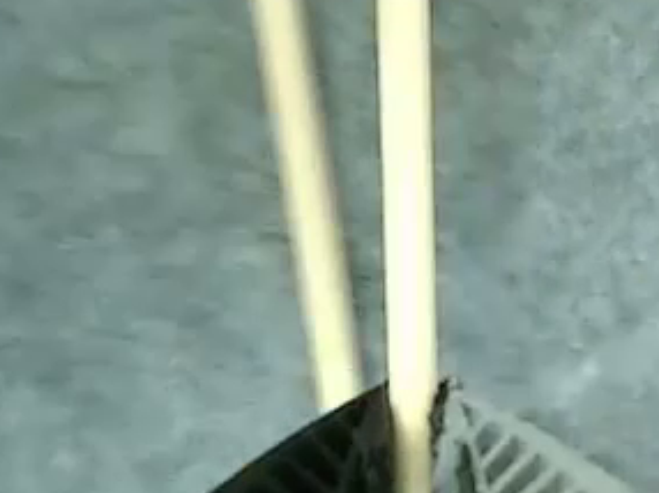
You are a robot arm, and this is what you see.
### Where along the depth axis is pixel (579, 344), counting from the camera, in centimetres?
15.3 centimeters or so.

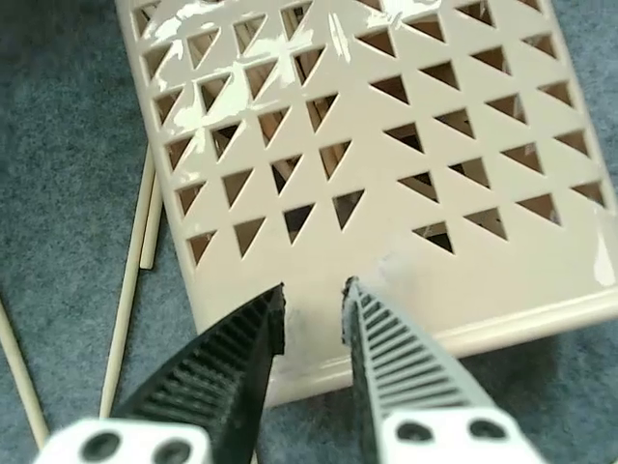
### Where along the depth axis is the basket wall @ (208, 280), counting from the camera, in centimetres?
16.3 centimeters or so.

